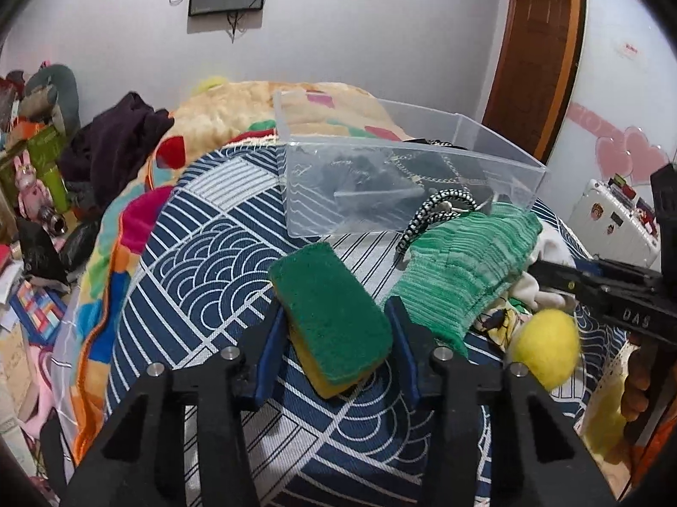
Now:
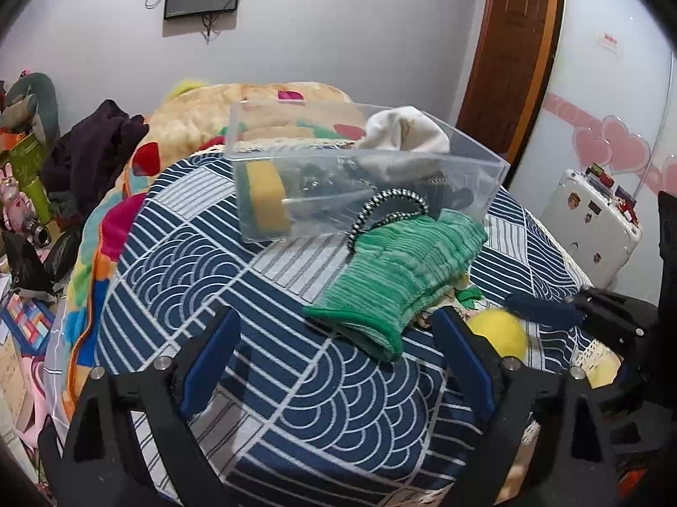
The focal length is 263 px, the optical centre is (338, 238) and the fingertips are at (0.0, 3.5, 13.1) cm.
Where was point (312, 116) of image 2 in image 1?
[342, 116]
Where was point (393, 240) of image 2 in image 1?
[448, 241]
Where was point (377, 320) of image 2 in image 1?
[440, 326]
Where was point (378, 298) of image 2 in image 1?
[439, 304]
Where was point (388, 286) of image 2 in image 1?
[449, 289]
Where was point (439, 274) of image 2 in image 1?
[499, 271]
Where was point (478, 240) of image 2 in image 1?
[533, 232]
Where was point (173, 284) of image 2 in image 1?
[210, 279]
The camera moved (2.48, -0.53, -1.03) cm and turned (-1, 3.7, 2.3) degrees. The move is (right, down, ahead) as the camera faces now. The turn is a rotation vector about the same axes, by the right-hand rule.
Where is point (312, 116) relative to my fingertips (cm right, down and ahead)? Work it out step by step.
Match in image 1: (342, 116)
Lens distortion: too large to triangulate
Estimated depth ≈ 29.2 cm
Right of the camera ≈ -3.1 cm
Down from the camera ≈ -14.7 cm
Offset = (right, down, depth) - fingertips = (-3.1, -14.7, 29.2) - (0.0, 3.5, 13.1) = (-3.1, -18.2, 16.1) cm
Between the fingers? no
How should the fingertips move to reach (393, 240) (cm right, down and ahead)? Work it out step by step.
Match in image 1: (448, 241)
Lens distortion: too large to triangulate
Estimated depth ≈ 15.9 cm
Right of the camera = (x - centre x) * depth / focal length = (393 - 338) * 15.9 / 263 = 3.3 cm
Down from the camera = (y - centre y) * depth / focal length = (240 - 238) * 15.9 / 263 = 0.1 cm
Offset = (right, down, depth) - fingertips = (3.3, 0.1, 15.9) - (0.0, 3.5, 13.1) = (3.3, -3.4, 2.8) cm
Between the fingers? no
